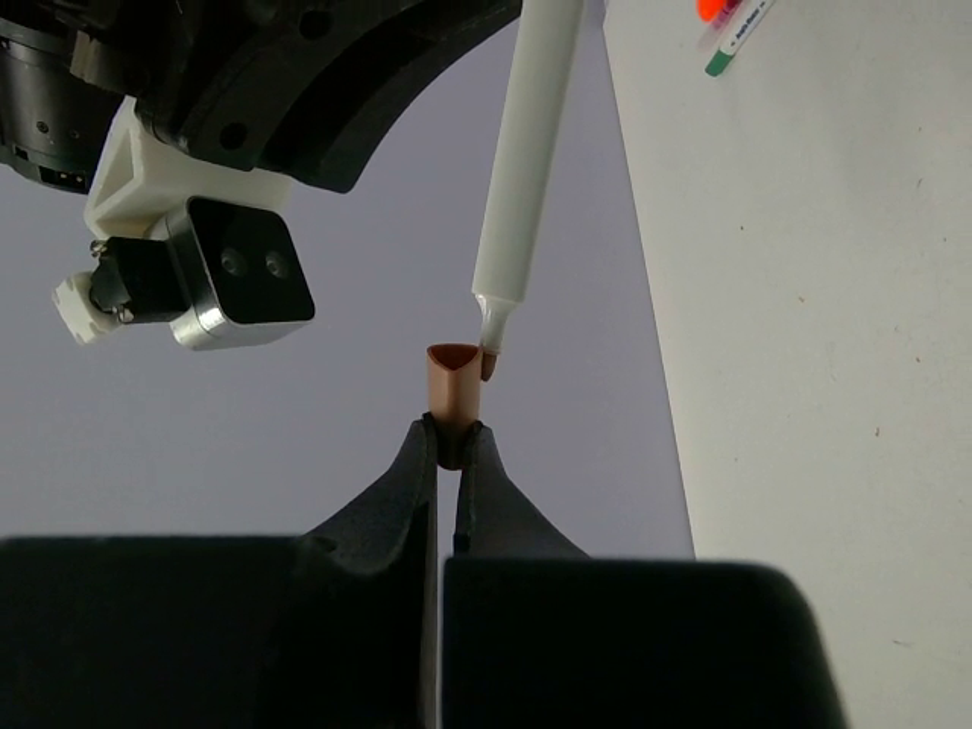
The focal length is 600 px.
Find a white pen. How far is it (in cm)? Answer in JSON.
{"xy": [517, 183], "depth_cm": 12.6}
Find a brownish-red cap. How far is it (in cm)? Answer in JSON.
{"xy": [451, 372], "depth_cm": 13.3}
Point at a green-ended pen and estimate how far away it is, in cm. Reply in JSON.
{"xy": [732, 43], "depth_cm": 46.7}
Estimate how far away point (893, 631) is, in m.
0.355
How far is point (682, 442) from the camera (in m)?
0.670
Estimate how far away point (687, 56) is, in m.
0.558
